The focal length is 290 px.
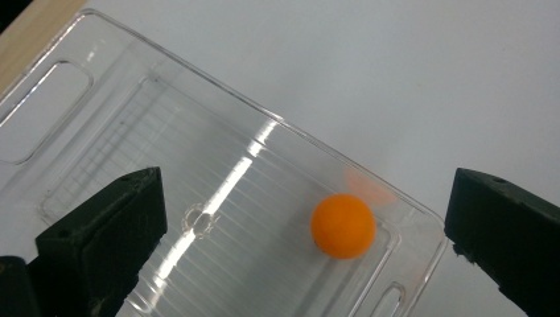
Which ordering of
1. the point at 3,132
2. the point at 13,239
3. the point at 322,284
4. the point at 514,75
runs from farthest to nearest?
the point at 3,132 → the point at 13,239 → the point at 514,75 → the point at 322,284

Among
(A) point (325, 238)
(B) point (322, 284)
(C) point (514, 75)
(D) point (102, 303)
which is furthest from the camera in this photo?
(C) point (514, 75)

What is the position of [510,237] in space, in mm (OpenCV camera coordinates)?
(56, 19, 69)

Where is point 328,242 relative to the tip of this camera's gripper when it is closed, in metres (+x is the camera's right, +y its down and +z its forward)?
(0.020, 0.043, 0.060)

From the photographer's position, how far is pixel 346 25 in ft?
0.84

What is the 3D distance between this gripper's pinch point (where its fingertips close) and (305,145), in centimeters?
11.7

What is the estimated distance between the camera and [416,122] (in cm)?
22.2

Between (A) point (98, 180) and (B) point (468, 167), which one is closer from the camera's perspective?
(B) point (468, 167)

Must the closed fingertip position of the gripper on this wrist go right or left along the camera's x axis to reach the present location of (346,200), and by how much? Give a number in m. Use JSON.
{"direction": "right", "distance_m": 0.032}

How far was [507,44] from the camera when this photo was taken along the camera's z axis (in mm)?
228

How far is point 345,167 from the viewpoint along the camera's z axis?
0.720ft

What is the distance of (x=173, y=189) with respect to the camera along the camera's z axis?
234mm

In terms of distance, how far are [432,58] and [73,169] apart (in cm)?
32.5

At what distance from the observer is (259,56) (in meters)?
0.26

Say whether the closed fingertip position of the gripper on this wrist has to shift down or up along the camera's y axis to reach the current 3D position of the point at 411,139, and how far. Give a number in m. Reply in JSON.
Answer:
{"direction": "up", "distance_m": 0.022}

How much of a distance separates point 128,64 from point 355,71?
0.22 meters

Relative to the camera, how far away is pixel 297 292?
20.0 centimetres

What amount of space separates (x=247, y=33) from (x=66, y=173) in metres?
0.21

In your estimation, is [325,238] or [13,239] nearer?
[325,238]

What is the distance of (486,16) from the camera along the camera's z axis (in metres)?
0.24

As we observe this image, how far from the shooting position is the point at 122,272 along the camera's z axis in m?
0.07

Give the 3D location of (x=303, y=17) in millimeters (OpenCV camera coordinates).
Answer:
(21, -131, 265)

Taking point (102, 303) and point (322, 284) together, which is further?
point (322, 284)

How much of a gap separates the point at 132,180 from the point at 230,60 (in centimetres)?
21.0

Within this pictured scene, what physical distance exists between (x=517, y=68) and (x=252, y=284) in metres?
0.26

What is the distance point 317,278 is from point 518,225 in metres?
0.15

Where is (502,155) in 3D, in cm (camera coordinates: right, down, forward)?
(16.1, -0.3, 20.6)
